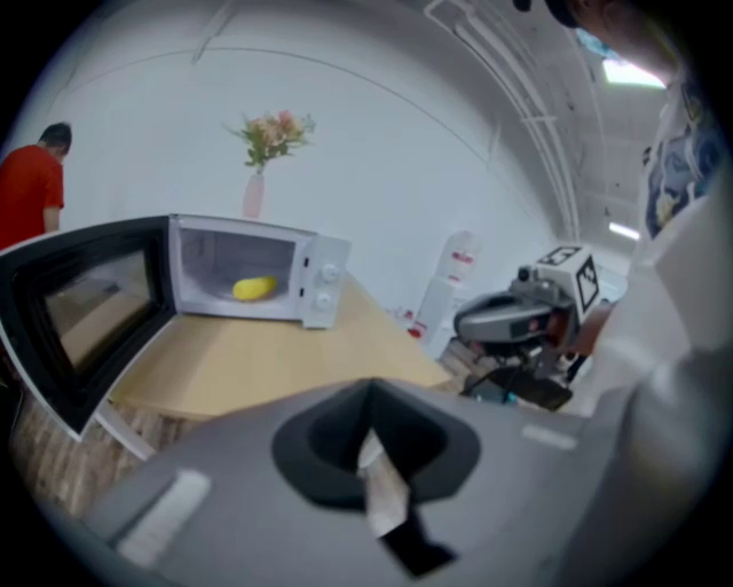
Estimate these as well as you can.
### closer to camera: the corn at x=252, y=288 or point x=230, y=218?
point x=230, y=218

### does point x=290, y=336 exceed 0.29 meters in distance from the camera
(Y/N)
Y.

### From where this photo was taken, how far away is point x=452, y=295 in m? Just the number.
1.41

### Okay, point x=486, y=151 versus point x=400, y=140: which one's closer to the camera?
point x=400, y=140

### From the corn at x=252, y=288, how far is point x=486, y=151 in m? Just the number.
2.29

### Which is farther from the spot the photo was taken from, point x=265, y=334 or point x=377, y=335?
point x=377, y=335

